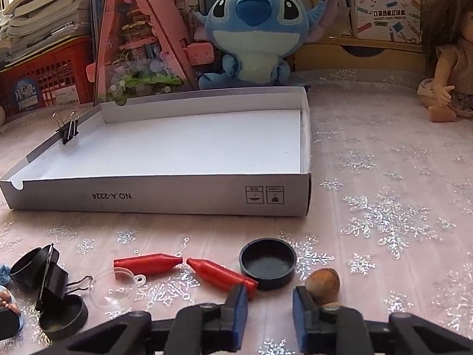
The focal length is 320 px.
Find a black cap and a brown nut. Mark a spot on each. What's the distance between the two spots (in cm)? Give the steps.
Black cap: at (267, 259), depth: about 18.8 cm
Brown nut: at (322, 285), depth: about 15.7 cm
Offset in the image plane: about 2.9 cm
Depth offset = 18.8 - 15.7 = 3.1 cm
Distance = sqrt(offset in the image plane^2 + depth offset^2) = sqrt(2.9^2 + 3.1^2) = 4.2 cm
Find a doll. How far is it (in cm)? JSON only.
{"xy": [471, 35], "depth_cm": 35.0}
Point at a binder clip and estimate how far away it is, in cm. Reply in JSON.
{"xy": [67, 130], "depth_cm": 34.4}
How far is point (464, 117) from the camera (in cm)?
40.1
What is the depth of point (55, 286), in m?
0.17
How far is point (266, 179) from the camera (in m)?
0.21
